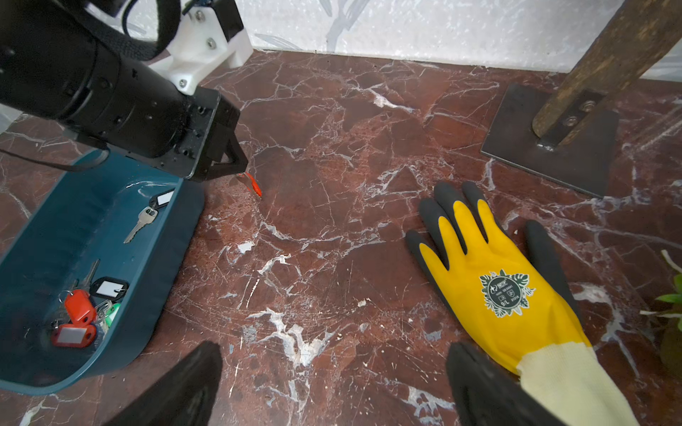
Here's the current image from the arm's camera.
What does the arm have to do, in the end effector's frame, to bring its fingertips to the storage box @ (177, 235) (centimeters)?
left: 18.4 centimeters, then down: 5.7 centimeters, then forward: 17.6 centimeters

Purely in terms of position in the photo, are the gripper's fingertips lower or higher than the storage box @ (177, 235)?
lower

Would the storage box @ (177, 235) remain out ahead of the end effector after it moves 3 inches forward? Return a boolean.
true

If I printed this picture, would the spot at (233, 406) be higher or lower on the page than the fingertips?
lower

